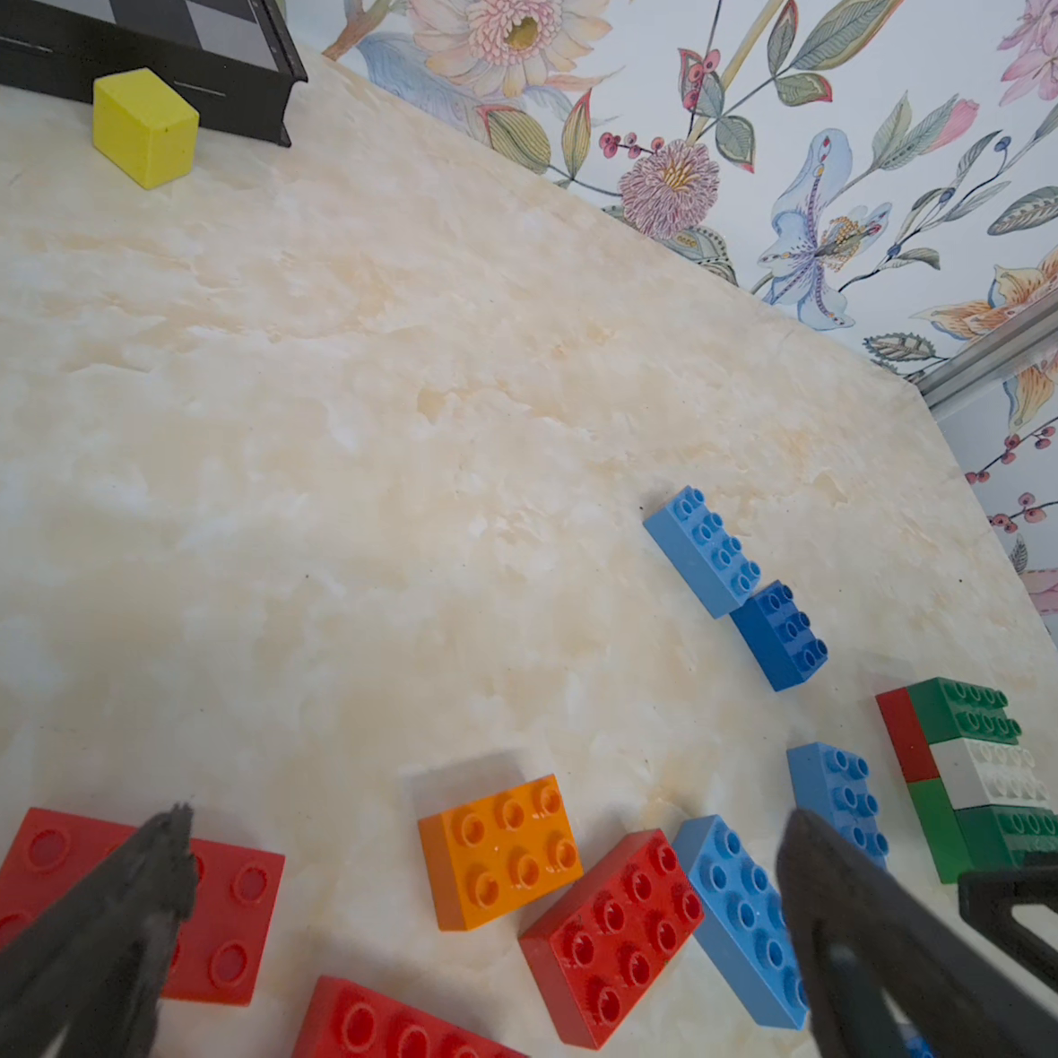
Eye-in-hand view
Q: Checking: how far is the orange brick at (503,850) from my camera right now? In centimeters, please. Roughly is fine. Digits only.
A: 19
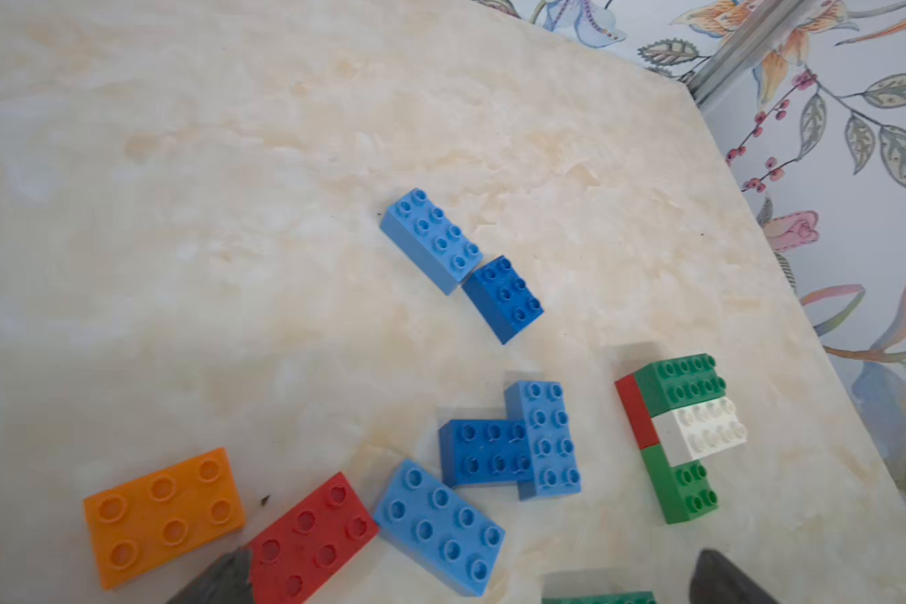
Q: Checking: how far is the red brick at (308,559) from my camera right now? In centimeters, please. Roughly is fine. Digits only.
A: 18
